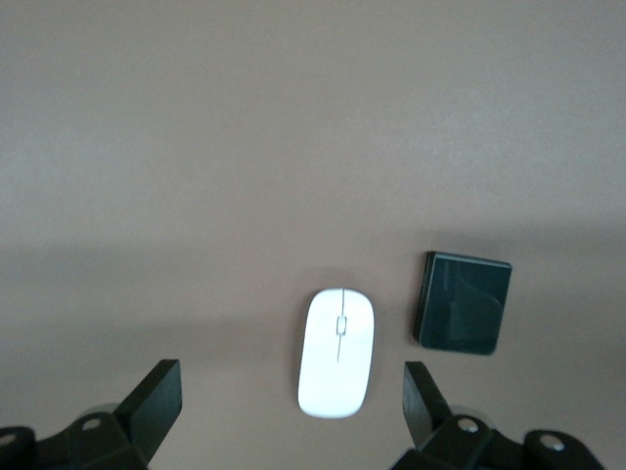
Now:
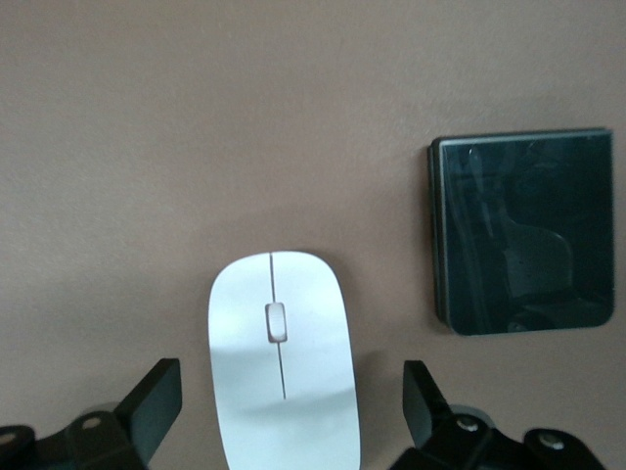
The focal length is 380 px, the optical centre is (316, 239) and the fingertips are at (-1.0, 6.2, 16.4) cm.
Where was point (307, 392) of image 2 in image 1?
[348, 361]
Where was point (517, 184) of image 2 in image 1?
[465, 283]
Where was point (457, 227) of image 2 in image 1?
[433, 297]
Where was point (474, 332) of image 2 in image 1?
[430, 348]
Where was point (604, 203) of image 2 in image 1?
[502, 300]
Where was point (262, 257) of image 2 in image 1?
[339, 290]
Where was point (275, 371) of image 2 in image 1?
[336, 348]
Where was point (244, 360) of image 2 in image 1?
[322, 340]
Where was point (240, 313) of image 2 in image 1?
[324, 317]
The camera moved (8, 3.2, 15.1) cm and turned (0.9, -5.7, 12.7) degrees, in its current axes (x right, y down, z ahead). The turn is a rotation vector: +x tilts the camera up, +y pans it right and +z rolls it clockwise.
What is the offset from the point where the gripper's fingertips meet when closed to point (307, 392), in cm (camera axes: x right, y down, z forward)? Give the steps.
In image 1: (348, 361)
Lens distortion: small
Corrected for the turn = (348, 361) rotated by (-0.9, 5.7, -12.7) degrees = (414, 355)
Parallax in x = 414 − 307 = 107 px
Pixels from centre = 414 − 316 = 98 px
Depth = (focal length × move right − pixels from centre × move ahead) ÷ parallax = (380 × 8 − 98 × 15.1) ÷ 107 = (3040 − 1479.8) ÷ 107 = 1560.2 ÷ 107 = 14.6 cm
Right of the camera = (x − centre x) × depth ÷ focal length = (307 − 316) × 14.6 ÷ 380 = -0.3 cm
Down from the camera = (y − centre y) × depth ÷ focal length = (392 − 239) × 14.6 ÷ 380 = 5.9 cm
From the fingertips = (right, down, depth) − fingertips = (-0.3, 5.9, 14.6) − (-1.0, 6.2, 16.4) = (0.7, -0.3, -1.8) cm
If I closed now, would that point be between the fingertips? yes
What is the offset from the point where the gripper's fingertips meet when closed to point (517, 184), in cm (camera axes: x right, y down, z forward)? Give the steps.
In image 1: (465, 283)
Lens distortion: small
Corrected for the turn = (465, 283) rotated by (-0.9, 5.7, -12.7) degrees = (518, 251)
Parallax in y = 251 − 184 = 67 px
Pixels from centre = 251 − 239 = 12 px
Depth = (focal length × move down − pixels from centre × move ahead) ÷ parallax = (380 × 3.2 − 12 × 15.1) ÷ 67 = (1216 − 181.2) ÷ 67 = 1034.8 ÷ 67 = 15.4 cm
Right of the camera = (x − centre x) × depth ÷ focal length = (517 − 316) × 15.4 ÷ 380 = 8.1 cm
Down from the camera = (y − centre y) × depth ÷ focal length = (184 − 239) × 15.4 ÷ 380 = -2.2 cm
From the fingertips = (right, down, depth) − fingertips = (8.1, -2.2, 15.4) − (-1.0, 6.2, 16.4) = (9.1, -8.4, -1.0) cm
If I closed now, would that point be between the fingertips? no
